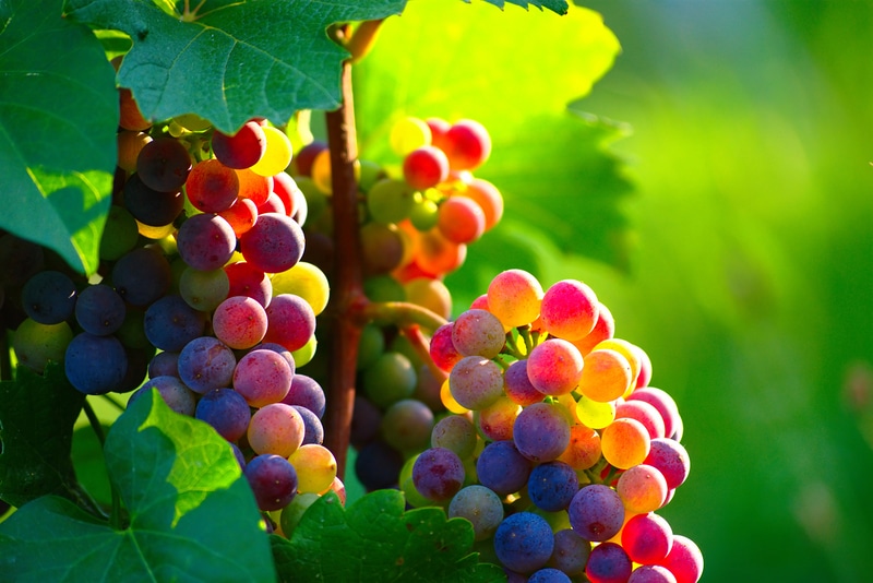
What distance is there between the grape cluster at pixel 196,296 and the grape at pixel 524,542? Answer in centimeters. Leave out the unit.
9.8

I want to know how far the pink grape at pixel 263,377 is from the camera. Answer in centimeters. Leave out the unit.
33.3

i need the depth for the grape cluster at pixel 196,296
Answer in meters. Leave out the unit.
0.336

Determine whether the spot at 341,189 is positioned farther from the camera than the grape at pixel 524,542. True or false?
true

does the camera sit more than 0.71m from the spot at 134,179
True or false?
false

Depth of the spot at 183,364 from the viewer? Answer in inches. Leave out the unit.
13.1

